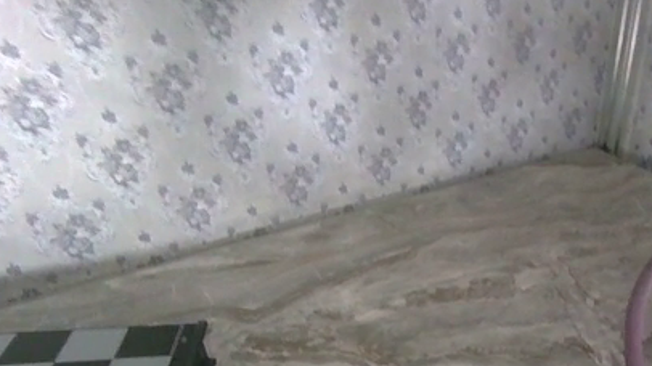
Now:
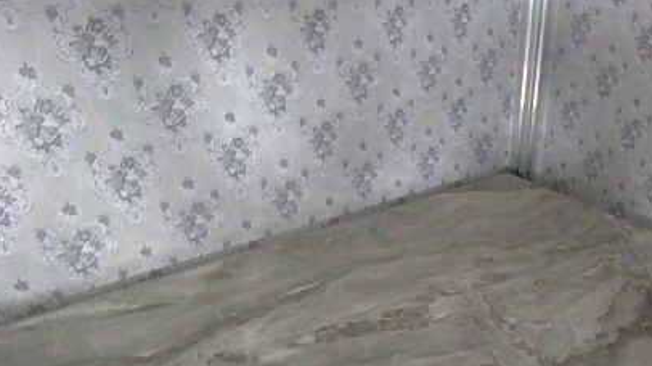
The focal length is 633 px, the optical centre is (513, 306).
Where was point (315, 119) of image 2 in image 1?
[412, 88]
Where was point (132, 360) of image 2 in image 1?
[240, 312]
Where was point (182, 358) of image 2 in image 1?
[284, 313]
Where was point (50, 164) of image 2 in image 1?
[173, 125]
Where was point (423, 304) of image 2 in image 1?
[509, 274]
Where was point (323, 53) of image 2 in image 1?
[423, 23]
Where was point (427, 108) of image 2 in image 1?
[520, 80]
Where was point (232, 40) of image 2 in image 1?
[339, 10]
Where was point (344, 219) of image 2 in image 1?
[434, 187]
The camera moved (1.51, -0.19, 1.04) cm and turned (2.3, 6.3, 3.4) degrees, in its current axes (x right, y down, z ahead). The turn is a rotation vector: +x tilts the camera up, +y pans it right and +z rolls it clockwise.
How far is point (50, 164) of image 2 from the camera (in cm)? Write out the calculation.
Match in image 1: (173, 125)
Lens distortion: too large to triangulate
Depth by eye ~ 58.5 cm
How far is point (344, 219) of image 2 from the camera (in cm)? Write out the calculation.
Match in image 1: (434, 187)
Lens distortion: small
With the camera's turn undone = (434, 187) rotated by (-2.3, -6.3, -3.4) degrees = (357, 218)
Parallax in x = 357 - 344 = 13 px
Pixels from centre = 357 - 513 = -156 px
Depth = (focal length * move right - pixels from centre * move ahead) / parallax = (633 * 1.51 - (-156) * 1.04) / 13 = (955.83 - (-162.24)) / 13 = 1118.07 / 13 = 86.0 cm
